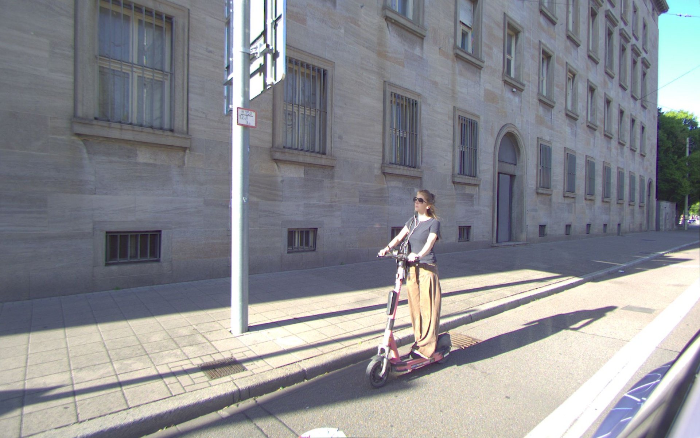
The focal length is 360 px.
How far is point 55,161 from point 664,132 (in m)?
52.1

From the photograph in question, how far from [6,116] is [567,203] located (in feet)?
68.8

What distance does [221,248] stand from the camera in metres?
6.92

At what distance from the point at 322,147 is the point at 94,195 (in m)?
4.69

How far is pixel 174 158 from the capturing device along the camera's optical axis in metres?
6.41

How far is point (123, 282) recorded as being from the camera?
5875mm

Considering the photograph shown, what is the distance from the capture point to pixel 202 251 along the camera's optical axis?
6711mm

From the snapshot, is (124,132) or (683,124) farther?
(683,124)

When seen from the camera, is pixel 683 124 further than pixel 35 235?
Yes

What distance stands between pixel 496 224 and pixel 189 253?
11.2 m

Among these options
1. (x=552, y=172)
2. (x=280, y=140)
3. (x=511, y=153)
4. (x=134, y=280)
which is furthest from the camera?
(x=552, y=172)

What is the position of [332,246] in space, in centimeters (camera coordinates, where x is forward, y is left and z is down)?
(871, 31, 74)

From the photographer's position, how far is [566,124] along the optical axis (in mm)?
18316

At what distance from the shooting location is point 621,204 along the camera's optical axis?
25164mm

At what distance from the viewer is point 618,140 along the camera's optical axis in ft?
80.1

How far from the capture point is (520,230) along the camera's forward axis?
15545 mm

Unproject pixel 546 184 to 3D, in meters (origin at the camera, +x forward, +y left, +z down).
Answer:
(16.68, -9.26, -1.33)

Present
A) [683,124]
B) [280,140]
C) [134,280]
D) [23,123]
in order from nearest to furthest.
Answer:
[23,123] < [134,280] < [280,140] < [683,124]

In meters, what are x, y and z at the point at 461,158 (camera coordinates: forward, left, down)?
(12.16, -3.91, -1.82)

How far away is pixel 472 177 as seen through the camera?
41.2 ft

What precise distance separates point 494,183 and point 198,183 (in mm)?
10997

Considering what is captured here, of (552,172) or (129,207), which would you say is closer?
(129,207)

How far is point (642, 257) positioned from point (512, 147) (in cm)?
588
